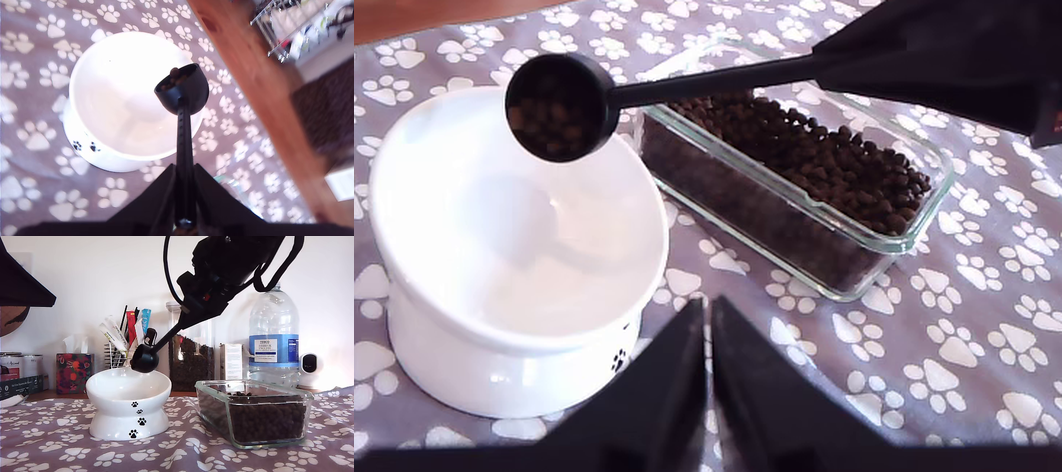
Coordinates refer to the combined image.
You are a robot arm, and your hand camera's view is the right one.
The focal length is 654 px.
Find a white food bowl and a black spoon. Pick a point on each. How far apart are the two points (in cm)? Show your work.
White food bowl: at (502, 357), depth ~ 25.9 cm
Black spoon: at (560, 105), depth ~ 26.9 cm
Offset across the image ~ 10.3 cm
Depth offset = 26.9 - 25.9 = 1.0 cm
Straight-line distance = sqrt(offset across the image**2 + depth offset**2) = sqrt(10.3**2 + 1.0**2) = 10.3 cm
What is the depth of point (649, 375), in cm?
9.8
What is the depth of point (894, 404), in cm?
33.2
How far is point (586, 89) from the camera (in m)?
0.27
